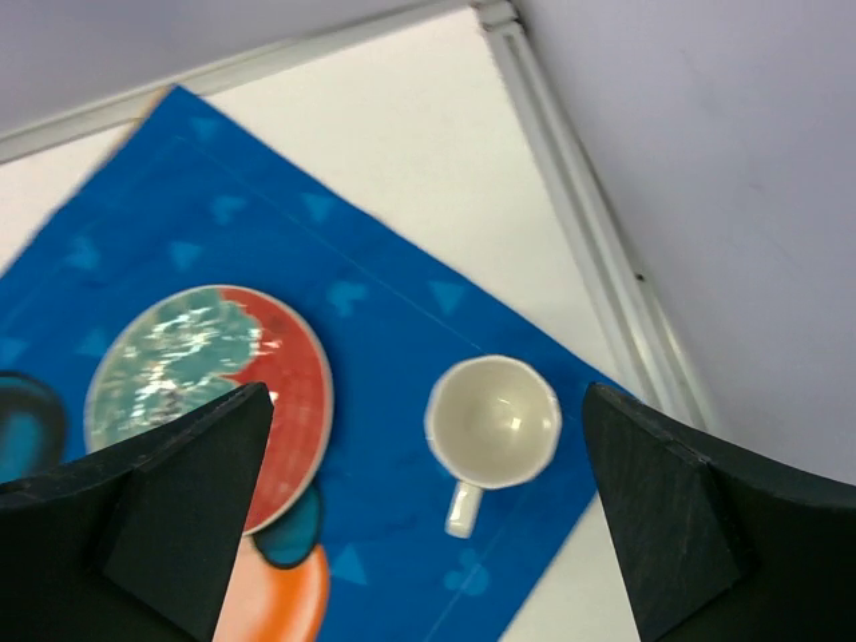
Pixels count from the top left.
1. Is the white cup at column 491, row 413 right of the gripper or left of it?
Right.
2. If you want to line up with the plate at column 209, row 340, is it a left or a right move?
Left.
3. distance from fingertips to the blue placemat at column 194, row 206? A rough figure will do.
18 inches.
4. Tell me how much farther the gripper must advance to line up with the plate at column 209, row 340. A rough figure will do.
8 inches.
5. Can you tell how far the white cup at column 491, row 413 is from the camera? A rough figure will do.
15 inches.
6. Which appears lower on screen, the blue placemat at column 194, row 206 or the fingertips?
The fingertips.
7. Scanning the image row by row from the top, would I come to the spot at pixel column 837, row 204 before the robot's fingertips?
Yes.
